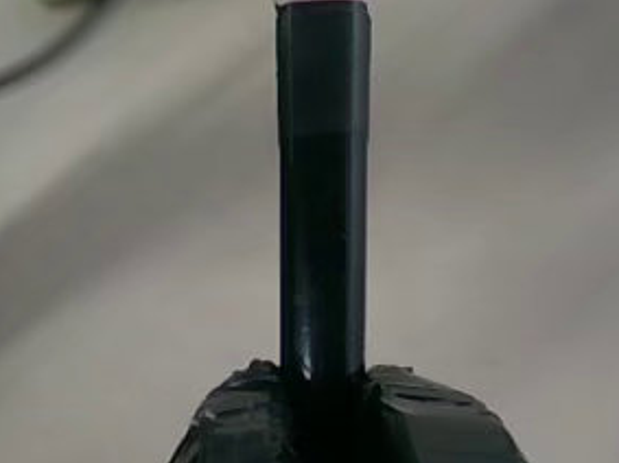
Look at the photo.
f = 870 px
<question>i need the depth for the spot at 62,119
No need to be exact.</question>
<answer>Around 38 cm.</answer>
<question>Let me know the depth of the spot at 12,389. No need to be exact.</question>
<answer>Depth: 28 cm.</answer>
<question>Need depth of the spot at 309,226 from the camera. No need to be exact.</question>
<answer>Close to 9 cm.</answer>
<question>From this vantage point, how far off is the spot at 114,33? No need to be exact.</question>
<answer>Around 40 cm.</answer>
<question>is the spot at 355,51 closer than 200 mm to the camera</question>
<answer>yes</answer>
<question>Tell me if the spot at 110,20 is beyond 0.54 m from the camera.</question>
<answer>no</answer>
